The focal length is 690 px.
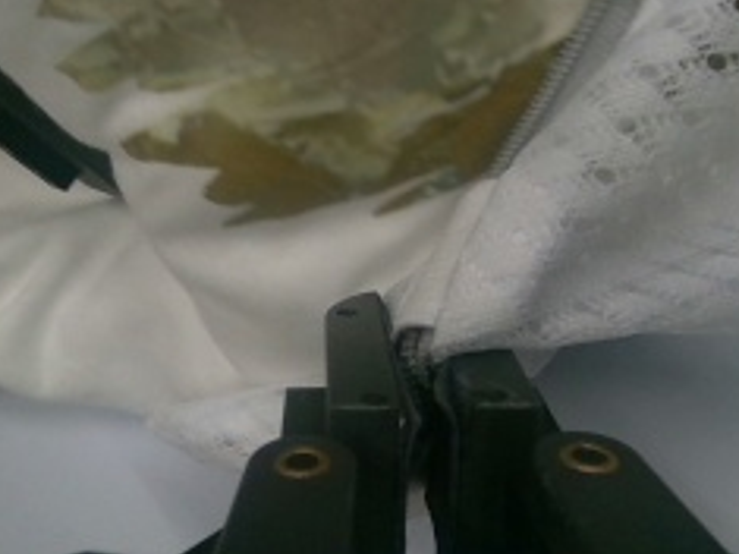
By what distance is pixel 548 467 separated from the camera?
68mm

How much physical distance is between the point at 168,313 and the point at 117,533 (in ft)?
0.178

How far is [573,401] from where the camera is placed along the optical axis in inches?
6.26

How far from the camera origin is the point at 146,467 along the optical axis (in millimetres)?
163

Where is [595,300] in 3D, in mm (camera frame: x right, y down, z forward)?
(31, 3, 95)

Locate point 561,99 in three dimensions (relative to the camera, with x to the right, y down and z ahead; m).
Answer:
(0.024, -0.023, 0.090)

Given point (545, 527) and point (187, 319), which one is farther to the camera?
point (187, 319)

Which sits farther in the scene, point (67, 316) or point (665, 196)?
point (67, 316)

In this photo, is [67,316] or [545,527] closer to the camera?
[545,527]

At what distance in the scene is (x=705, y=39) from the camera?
0.263 ft

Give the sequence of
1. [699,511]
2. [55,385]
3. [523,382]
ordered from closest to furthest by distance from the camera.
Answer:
[523,382]
[699,511]
[55,385]

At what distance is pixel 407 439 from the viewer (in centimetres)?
7.8

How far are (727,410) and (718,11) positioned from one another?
105mm

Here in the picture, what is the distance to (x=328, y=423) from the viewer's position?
7.8 cm

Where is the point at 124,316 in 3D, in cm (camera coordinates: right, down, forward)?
(-6.3, 1.0, 17.1)

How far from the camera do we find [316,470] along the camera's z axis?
0.068 meters

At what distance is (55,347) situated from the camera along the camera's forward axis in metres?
0.171

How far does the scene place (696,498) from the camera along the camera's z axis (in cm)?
14.9

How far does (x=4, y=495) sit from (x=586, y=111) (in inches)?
6.34

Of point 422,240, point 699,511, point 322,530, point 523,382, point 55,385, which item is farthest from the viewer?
point 55,385

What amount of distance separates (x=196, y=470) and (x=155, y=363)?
0.094 feet

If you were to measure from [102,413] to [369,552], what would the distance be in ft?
0.380

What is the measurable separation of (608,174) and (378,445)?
43 mm
